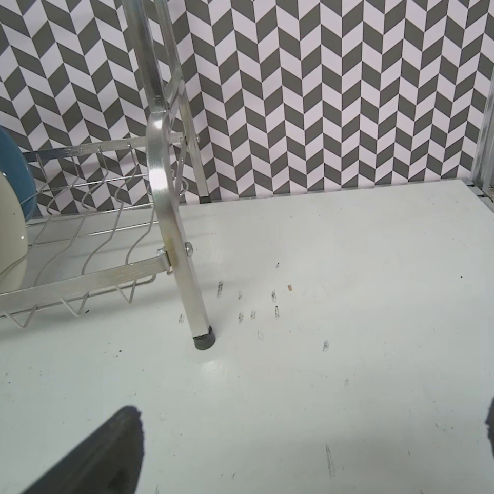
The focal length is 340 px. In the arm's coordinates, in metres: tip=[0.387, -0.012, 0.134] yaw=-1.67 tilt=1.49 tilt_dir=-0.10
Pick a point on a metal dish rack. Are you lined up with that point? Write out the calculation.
Metal dish rack: pixel (195, 301)
Where the gripper would land if lowered straight down: below the image
Offset right in the image ~ -0.070 m
Offset up in the image ~ 0.125 m
Image right, in the arm's axes = (cos(yaw), sin(yaw)) = (cos(-1.67), sin(-1.67)) = (-0.099, -0.995)
Image up, in the arm's axes = (-sin(yaw), cos(yaw)) = (0.995, -0.099)
Move = offset right * image right + offset up * image up = -0.070 * (-0.099, -0.995) + 0.125 * (0.995, -0.099) = (0.131, 0.057) m
Target = tip + move = (0.387, -0.012) + (0.131, 0.057) = (0.518, 0.045) m
Distance to move = sqrt(0.131**2 + 0.057**2) = 0.143 m
Lined up (within 0.02 m)? 0.143 >= 0.02, so no
